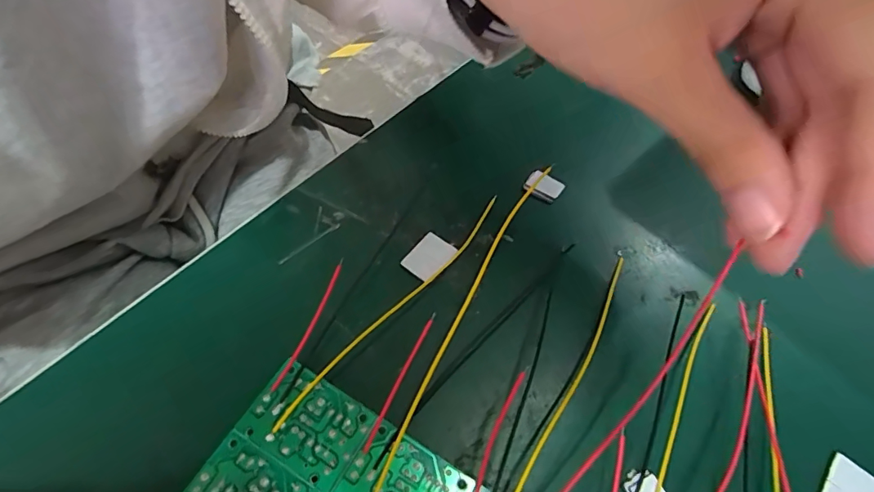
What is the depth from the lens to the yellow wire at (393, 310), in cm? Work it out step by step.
Edges: (488, 214), (270, 433)
Real span across the line of sight ≈ 11.4 cm
Span in pixels = sqrt((488 - 270)^2 + (433 - 214)^2) = 309 px
Focal length ≈ 470 px
Distance = focal length * real span / span in pixels = 470 * 11.4 / 309 = 17.3 cm
